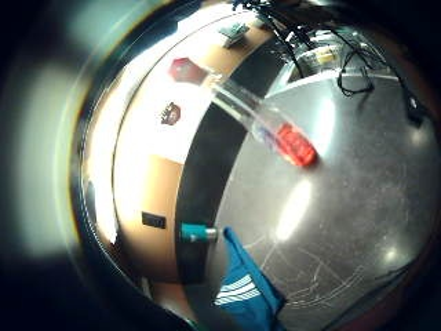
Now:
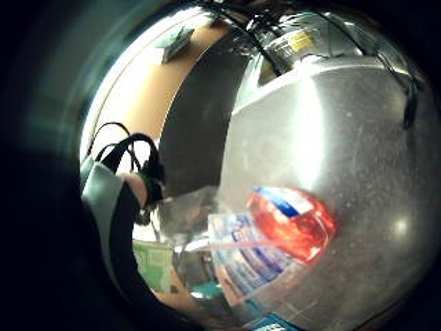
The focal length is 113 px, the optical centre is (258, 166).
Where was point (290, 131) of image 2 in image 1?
[300, 105]
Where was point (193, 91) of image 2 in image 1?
[242, 76]
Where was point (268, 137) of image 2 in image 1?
[287, 108]
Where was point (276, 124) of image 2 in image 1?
[293, 102]
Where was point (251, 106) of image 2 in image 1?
[281, 93]
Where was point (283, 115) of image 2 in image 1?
[298, 98]
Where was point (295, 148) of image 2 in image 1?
[301, 111]
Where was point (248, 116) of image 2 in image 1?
[278, 99]
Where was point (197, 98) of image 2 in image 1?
[244, 81]
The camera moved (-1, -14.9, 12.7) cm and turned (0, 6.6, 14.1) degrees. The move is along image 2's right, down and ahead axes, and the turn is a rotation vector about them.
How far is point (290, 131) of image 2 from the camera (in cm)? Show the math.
Match in image 1: (300, 105)
Lens distortion: too large to triangulate
Estimated depth ≈ 17.7 cm
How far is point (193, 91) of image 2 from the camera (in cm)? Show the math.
Match in image 1: (242, 76)
Lens distortion: too large to triangulate
Estimated depth ≈ 28.1 cm
